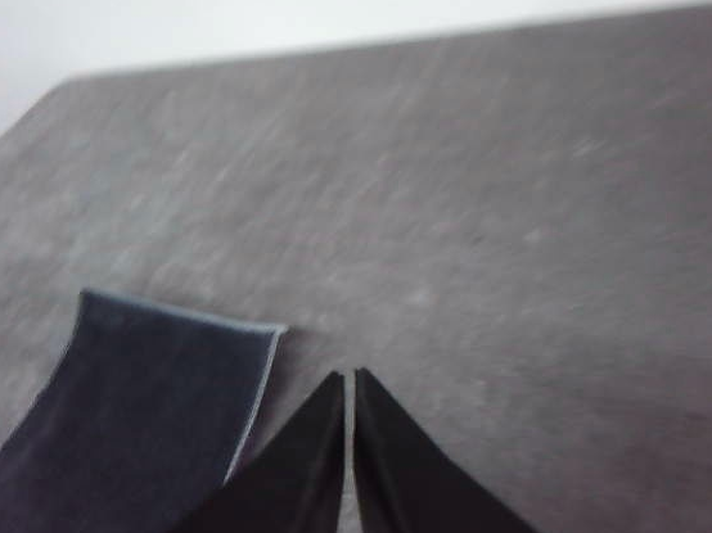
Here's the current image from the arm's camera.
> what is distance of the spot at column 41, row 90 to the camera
1018 millimetres
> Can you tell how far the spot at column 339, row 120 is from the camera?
582 millimetres
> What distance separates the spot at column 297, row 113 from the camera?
620 millimetres
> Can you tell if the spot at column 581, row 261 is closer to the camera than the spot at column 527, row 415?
no
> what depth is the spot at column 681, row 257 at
353 millimetres
